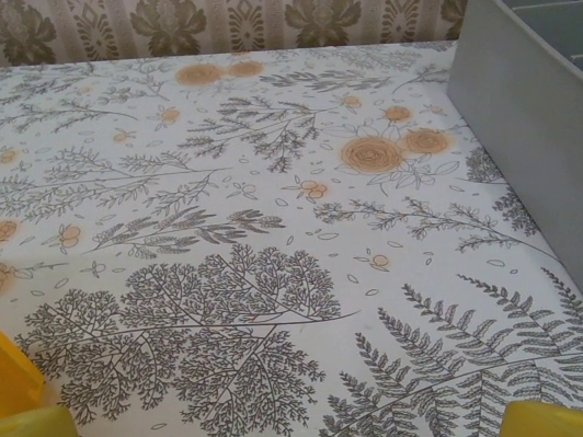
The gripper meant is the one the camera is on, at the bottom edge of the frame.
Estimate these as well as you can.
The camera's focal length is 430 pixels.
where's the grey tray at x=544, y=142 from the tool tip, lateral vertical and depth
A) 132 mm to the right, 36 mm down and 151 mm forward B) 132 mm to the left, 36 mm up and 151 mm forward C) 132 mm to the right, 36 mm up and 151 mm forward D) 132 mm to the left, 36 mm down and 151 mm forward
C

